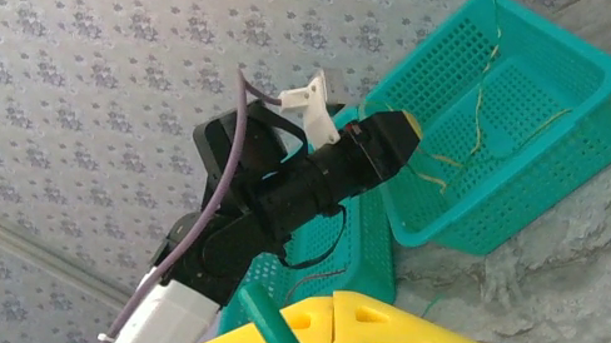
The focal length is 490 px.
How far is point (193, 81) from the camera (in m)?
0.796
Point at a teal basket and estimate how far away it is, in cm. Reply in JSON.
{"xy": [552, 133], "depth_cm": 42.7}
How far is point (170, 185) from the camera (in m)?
0.914
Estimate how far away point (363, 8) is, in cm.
72.6
